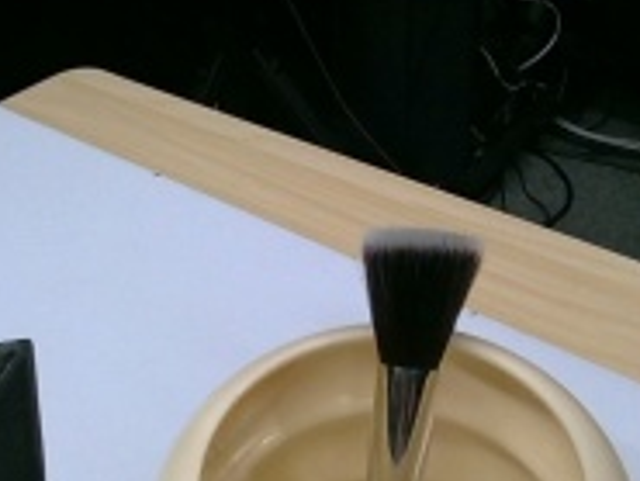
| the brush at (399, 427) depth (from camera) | 6.5 inches. |
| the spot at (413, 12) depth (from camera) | 52.1 inches. |
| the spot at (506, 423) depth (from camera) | 7.2 inches. |
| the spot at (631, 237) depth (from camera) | 55.3 inches. |
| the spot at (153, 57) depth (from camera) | 47.6 inches. |
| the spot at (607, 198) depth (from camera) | 59.2 inches. |
